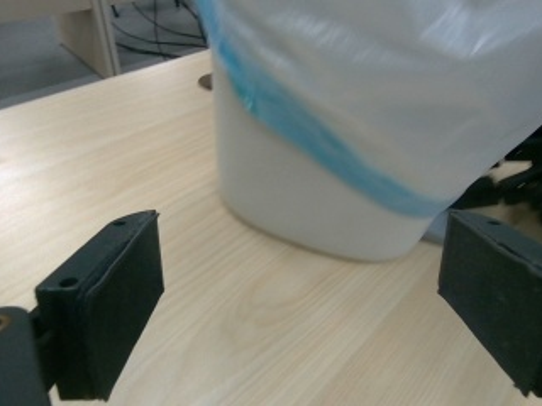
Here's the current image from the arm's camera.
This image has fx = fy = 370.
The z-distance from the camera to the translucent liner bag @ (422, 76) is 16.2 centimetres.
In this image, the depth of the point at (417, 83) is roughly 16.4 centimetres.
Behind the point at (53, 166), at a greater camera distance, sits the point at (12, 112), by 5.0 centimetres.
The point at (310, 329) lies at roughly 24.8 centimetres from the camera.
